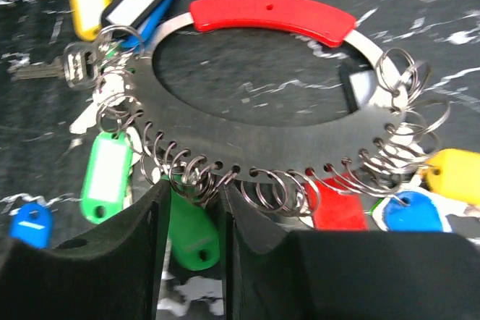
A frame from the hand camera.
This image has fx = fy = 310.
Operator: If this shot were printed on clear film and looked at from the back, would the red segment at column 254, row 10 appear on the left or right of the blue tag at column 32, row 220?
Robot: left
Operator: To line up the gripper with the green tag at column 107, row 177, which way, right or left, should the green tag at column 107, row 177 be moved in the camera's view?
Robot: right
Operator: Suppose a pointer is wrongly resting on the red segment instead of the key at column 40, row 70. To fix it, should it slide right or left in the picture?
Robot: left
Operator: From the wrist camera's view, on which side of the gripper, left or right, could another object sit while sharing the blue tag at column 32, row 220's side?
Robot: left
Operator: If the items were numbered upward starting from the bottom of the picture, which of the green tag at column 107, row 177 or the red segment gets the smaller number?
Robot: the green tag
